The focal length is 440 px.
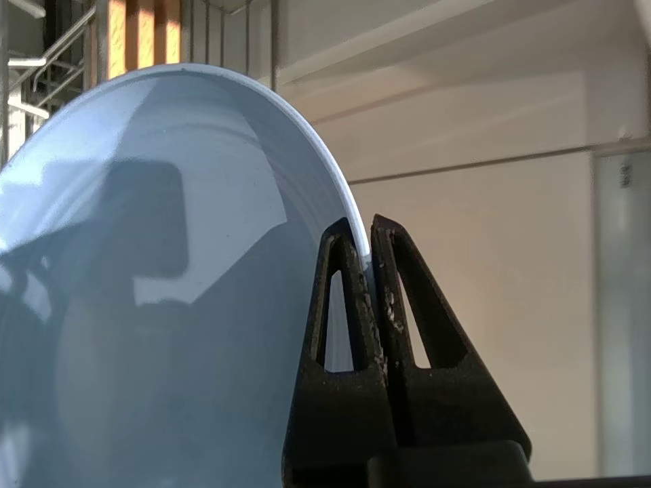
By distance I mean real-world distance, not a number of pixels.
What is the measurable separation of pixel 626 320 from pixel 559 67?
0.574 feet

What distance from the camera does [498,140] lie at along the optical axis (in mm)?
329

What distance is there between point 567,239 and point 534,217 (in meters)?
0.027

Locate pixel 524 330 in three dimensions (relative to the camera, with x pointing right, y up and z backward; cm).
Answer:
(14.3, -6.2, -31.2)

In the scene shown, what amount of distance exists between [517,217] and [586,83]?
9.8cm

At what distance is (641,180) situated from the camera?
0.901 feet

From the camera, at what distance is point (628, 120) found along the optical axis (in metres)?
0.272

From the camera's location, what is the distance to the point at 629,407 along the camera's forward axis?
27.6 centimetres

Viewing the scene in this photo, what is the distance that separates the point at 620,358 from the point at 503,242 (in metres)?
0.106

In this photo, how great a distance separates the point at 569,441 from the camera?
29.0 centimetres

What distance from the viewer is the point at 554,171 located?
0.305m

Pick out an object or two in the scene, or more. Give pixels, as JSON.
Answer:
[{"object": "flat round light-blue plate", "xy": [120, 284]}]

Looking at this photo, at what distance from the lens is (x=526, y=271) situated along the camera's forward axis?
0.315m

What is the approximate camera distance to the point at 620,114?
275 mm

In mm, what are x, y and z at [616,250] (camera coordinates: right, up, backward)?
(190, -4, -284)
